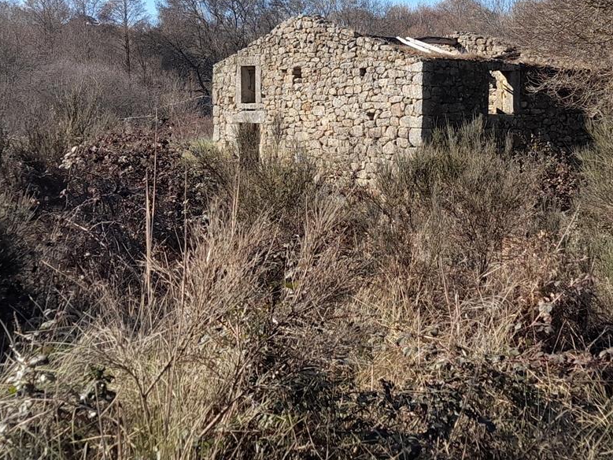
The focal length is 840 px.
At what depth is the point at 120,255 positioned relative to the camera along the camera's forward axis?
5577 mm

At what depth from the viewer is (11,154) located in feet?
30.3

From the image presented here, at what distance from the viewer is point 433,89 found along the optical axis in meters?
15.2

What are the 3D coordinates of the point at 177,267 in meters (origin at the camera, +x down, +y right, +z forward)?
(0.17, -0.64, 4.31)

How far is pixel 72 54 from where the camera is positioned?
3226 centimetres

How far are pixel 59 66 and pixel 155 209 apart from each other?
69.8 ft

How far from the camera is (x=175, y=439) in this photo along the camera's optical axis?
288cm

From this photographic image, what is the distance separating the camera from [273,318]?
3.57 m

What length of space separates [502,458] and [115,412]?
5.09 feet

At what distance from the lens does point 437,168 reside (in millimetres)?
10103

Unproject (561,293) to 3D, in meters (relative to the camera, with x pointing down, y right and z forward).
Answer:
(0.35, 1.44, 4.69)

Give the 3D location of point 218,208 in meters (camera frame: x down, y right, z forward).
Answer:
(-0.17, -0.61, 5.99)

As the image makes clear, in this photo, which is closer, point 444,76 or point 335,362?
point 335,362

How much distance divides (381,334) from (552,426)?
3.54ft

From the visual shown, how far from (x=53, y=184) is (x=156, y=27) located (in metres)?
34.6

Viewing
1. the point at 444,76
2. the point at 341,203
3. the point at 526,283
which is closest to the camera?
the point at 526,283

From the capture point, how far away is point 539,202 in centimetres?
862

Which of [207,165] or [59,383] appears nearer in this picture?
[59,383]

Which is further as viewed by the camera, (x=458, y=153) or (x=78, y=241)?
(x=458, y=153)

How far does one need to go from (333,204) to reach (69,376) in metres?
3.66

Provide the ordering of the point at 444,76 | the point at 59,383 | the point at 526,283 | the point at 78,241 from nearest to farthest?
the point at 59,383
the point at 526,283
the point at 78,241
the point at 444,76

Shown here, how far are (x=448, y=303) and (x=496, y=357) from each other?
108 centimetres

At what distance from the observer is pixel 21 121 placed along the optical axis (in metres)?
11.0
